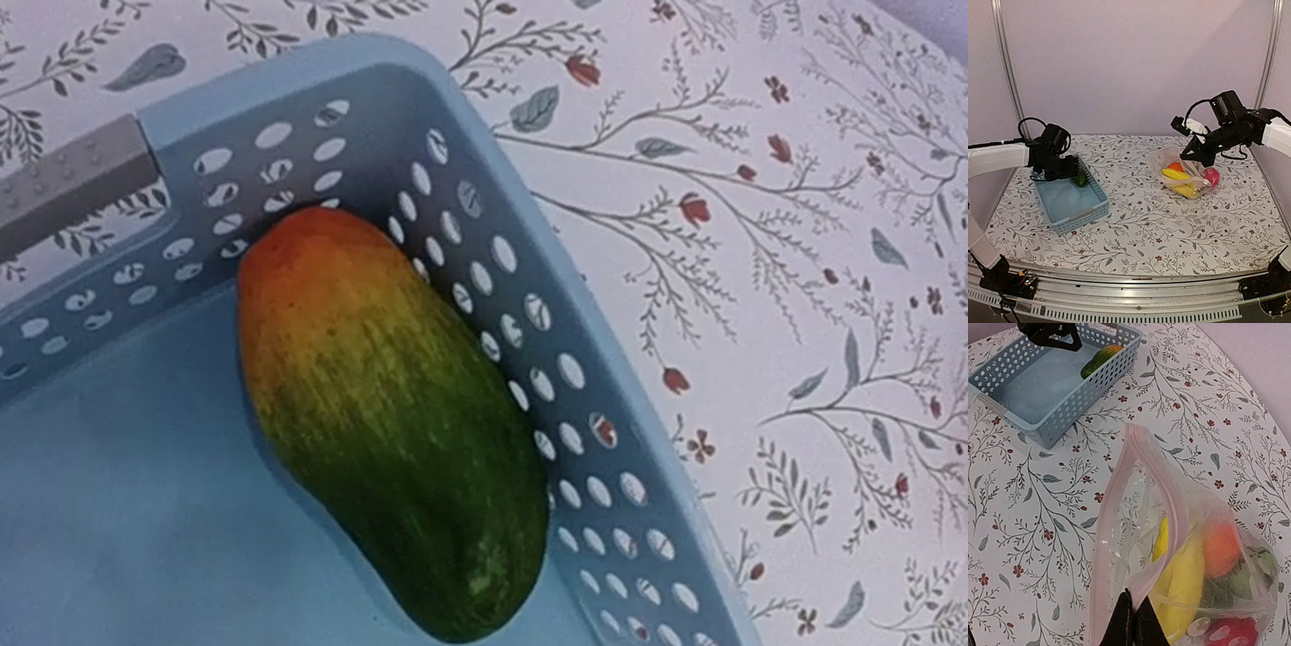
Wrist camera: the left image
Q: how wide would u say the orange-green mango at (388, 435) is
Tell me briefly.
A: The orange-green mango at (388, 435) has a width of 5.3 centimetres.
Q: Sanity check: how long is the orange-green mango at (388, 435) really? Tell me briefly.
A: The longest visible dimension of the orange-green mango at (388, 435) is 10.9 centimetres.
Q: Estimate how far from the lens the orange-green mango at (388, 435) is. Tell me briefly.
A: The camera is separated from the orange-green mango at (388, 435) by 14.3 centimetres.
